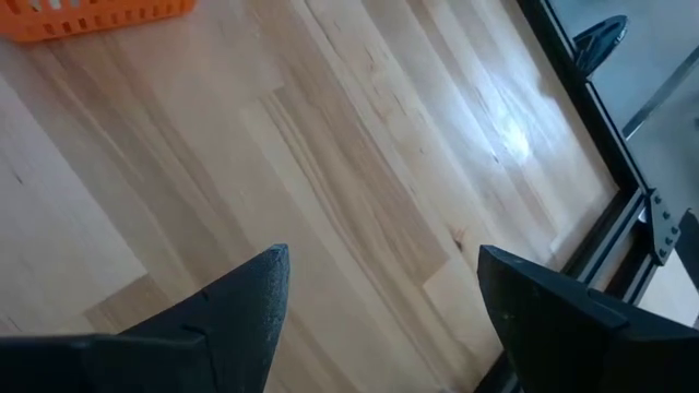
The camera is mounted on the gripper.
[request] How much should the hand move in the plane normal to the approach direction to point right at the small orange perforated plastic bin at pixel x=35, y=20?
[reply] left by 0.153 metres, up by 0.075 metres
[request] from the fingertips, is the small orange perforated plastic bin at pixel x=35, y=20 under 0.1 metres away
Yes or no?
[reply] no
